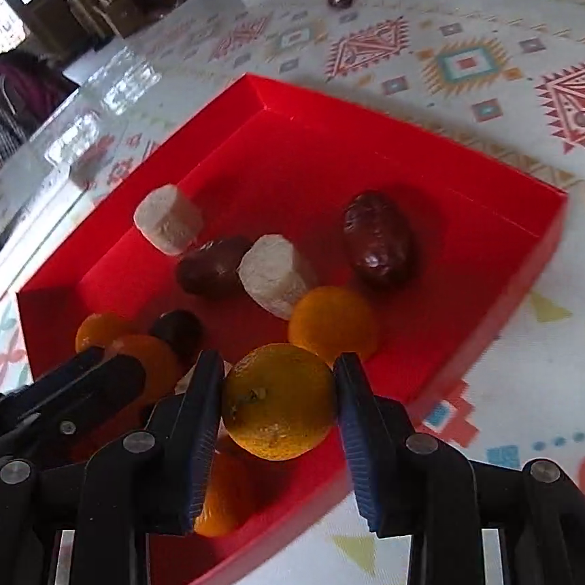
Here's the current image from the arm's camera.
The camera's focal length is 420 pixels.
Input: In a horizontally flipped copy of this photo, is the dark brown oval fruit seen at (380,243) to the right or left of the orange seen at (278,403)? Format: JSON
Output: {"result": "left"}
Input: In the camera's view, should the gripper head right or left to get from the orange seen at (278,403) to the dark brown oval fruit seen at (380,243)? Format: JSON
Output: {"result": "right"}
